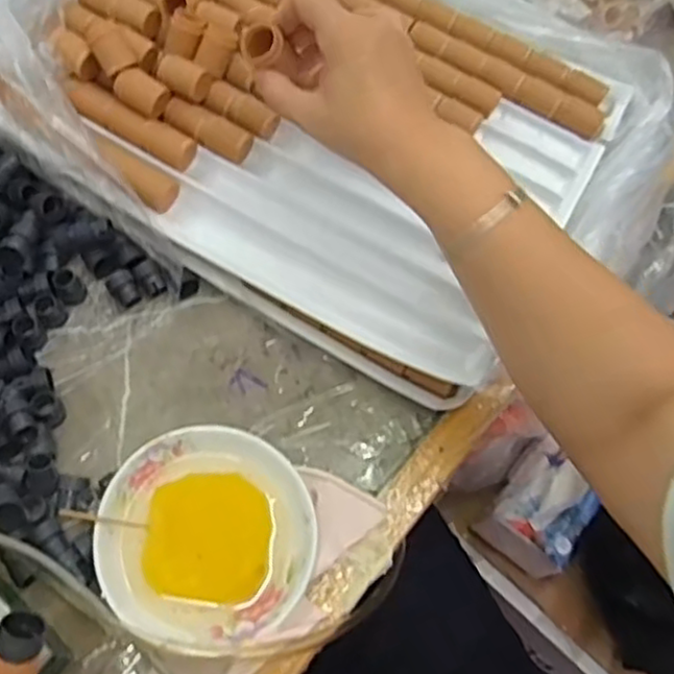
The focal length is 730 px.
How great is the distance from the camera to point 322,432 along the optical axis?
51.3cm

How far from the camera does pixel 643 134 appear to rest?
0.580m

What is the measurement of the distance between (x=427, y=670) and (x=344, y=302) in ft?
0.926

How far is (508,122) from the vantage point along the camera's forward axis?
0.589 m

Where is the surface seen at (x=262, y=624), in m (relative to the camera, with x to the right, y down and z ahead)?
(-0.045, 0.170, 0.434)

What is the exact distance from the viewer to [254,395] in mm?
519

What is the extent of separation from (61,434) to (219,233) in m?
0.178

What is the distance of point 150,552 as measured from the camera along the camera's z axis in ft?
1.458

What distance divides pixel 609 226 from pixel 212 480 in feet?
1.090

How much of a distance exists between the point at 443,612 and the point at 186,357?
0.278 m

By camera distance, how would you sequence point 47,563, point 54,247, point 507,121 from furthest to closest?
point 507,121 → point 54,247 → point 47,563

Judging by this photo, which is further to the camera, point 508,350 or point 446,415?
point 446,415

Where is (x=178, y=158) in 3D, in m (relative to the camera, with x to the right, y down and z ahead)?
(-0.115, -0.130, 0.515)

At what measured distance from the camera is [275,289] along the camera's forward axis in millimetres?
505

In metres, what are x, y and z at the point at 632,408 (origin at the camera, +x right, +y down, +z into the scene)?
(0.156, 0.037, 0.402)

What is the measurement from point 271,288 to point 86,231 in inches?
5.72

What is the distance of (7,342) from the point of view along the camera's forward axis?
49.5 centimetres

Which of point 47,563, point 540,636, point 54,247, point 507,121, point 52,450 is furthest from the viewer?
point 540,636

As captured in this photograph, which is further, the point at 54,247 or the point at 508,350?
the point at 54,247

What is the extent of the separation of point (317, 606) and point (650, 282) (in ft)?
1.126

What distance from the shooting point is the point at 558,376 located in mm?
417

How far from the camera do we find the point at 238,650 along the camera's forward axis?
41.6cm

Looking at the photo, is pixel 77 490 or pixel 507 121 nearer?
pixel 77 490
